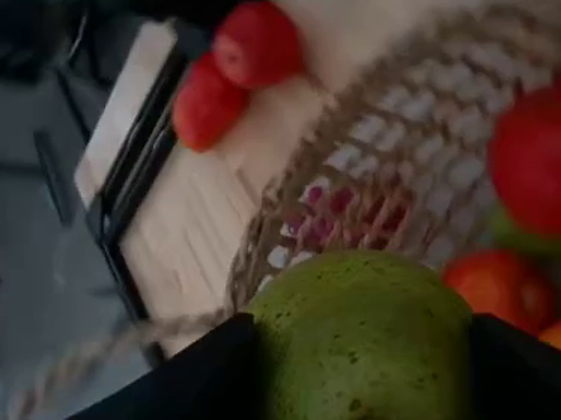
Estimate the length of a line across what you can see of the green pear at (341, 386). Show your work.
Real size ~ 3.8 cm
Opposite edges: (259, 386), (470, 386)
Size in the image = 470 - 259 = 211 px
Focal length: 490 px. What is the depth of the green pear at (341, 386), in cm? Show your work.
Depth = focal length * real size / size in the image = 490 * 3.8 / 211 = 8.8 cm
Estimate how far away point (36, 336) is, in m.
3.09
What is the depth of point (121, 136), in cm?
72.9
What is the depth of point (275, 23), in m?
0.46
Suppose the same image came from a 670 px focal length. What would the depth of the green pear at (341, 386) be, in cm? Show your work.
Depth = focal length * real size / size in the image = 670 * 3.8 / 211 = 12.1 cm
